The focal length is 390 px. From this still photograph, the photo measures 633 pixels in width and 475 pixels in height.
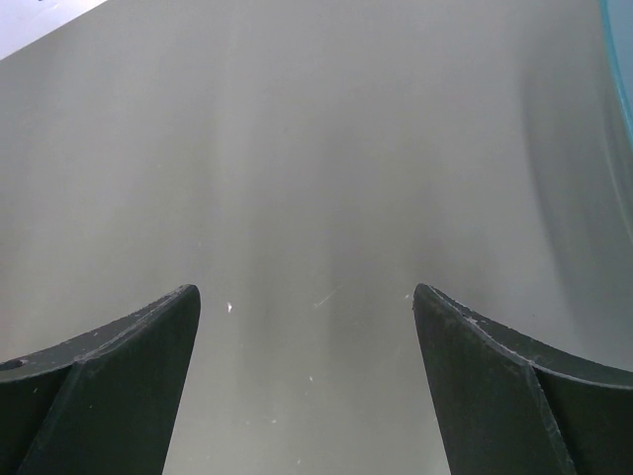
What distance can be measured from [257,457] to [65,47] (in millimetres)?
550

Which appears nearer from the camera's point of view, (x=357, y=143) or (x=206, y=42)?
(x=357, y=143)

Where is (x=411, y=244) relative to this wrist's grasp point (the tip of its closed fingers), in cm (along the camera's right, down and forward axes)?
(6.0, -1.8, 7.8)

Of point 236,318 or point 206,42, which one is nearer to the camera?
point 236,318

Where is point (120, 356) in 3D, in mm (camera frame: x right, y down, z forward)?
(-44, 26, 86)

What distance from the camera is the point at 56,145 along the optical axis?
17.12 inches

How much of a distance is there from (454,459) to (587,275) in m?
0.13

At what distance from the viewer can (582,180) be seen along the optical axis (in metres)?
0.20

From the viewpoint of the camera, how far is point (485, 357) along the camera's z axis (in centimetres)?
9.0

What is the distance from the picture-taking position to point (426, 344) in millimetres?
135

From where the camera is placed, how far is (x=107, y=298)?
327mm

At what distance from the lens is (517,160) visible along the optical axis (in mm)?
215

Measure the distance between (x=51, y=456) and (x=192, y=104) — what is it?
33.6 centimetres

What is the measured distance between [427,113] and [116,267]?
28.0 cm

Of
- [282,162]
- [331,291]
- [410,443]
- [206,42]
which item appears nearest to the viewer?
[410,443]

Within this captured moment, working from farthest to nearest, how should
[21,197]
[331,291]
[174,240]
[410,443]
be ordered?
[21,197] → [174,240] → [331,291] → [410,443]

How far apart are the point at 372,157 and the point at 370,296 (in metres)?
0.09

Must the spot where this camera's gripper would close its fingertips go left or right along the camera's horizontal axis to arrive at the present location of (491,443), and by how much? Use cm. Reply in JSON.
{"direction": "right", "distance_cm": 4.3}

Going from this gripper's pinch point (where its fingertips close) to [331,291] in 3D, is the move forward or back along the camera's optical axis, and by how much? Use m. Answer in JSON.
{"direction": "forward", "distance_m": 0.091}

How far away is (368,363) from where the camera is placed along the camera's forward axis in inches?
8.60

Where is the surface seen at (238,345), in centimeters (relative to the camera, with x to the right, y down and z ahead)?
(-5.2, 7.0, 25.8)

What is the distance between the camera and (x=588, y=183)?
0.643ft

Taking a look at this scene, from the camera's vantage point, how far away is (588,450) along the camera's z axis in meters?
0.06

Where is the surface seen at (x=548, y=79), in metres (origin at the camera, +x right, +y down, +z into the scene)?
(0.133, -0.092, 0.220)

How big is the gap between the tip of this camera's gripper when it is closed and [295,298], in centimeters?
10.3

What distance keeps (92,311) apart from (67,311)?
3.4cm

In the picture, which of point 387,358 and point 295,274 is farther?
point 295,274
